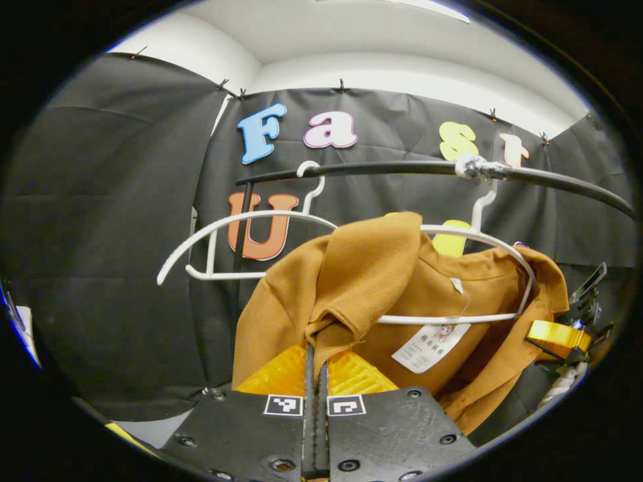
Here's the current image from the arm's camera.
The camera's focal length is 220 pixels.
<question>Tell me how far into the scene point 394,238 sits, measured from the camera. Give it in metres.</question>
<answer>Roughly 0.137 m.</answer>
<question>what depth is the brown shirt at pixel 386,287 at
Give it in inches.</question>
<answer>Roughly 4.9 in.</answer>
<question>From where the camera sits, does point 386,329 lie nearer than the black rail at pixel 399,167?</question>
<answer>Yes.</answer>
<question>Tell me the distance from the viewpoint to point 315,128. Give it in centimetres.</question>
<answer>Roughly 74.8 cm.</answer>
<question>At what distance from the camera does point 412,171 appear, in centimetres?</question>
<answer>Roughly 20.0 cm.</answer>
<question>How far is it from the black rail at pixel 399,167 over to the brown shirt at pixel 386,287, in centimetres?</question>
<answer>Roughly 15.1 cm.</answer>
